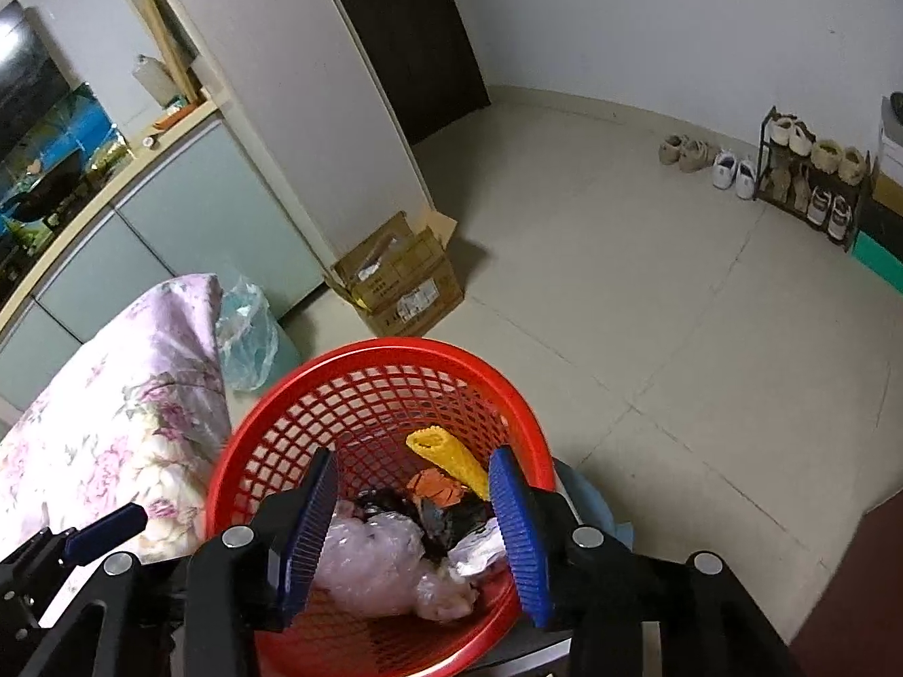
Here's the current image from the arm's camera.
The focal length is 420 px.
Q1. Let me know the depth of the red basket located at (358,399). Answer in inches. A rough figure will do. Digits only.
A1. 11

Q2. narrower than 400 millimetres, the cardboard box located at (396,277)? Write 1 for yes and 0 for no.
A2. 1

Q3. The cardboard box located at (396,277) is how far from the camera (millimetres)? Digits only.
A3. 1009

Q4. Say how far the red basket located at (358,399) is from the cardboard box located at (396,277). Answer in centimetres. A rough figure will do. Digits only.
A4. 75

